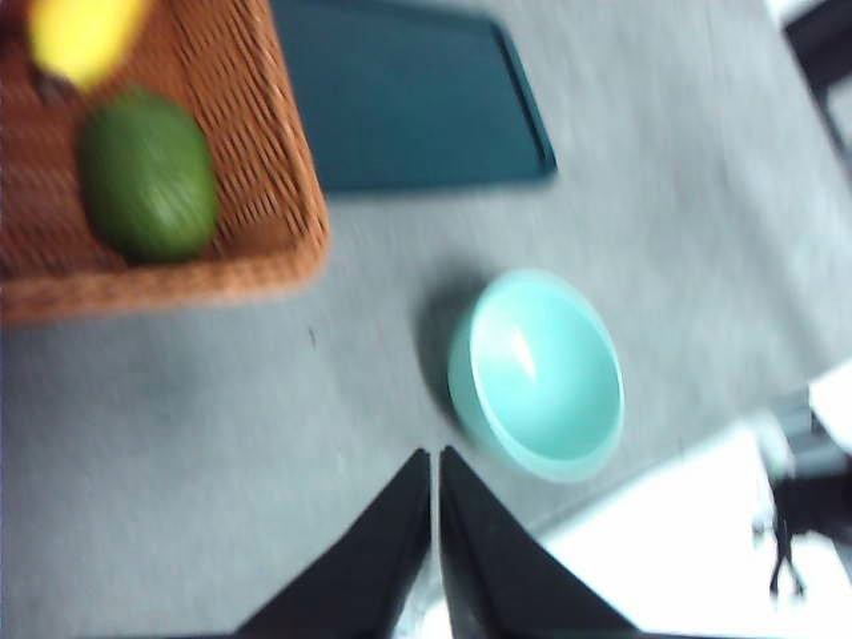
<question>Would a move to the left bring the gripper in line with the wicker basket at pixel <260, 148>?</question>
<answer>Yep.</answer>
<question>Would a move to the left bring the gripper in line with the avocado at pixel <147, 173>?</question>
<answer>Yep.</answer>
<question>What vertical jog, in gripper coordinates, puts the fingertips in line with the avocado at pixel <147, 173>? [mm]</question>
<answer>up: 39</answer>
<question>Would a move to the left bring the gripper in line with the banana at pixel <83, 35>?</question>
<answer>Yep.</answer>
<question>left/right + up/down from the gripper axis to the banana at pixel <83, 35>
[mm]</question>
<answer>left: 160 / up: 96</answer>
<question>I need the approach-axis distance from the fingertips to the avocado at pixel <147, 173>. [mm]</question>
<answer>161</answer>
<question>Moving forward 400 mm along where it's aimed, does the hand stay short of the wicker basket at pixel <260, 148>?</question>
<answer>Nope.</answer>
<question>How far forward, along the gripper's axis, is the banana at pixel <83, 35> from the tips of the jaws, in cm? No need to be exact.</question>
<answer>19</answer>
